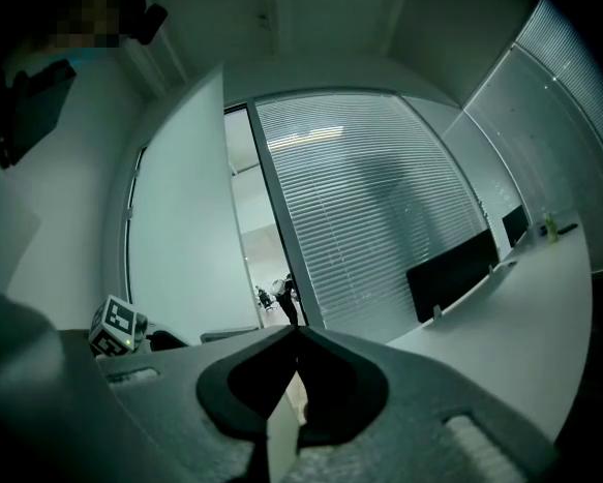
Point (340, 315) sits 21.1 in from the camera.
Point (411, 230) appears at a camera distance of 25.0 in.
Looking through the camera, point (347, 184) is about 26.6 in away.
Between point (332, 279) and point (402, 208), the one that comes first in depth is point (332, 279).
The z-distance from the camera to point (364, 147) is 29.1 in.
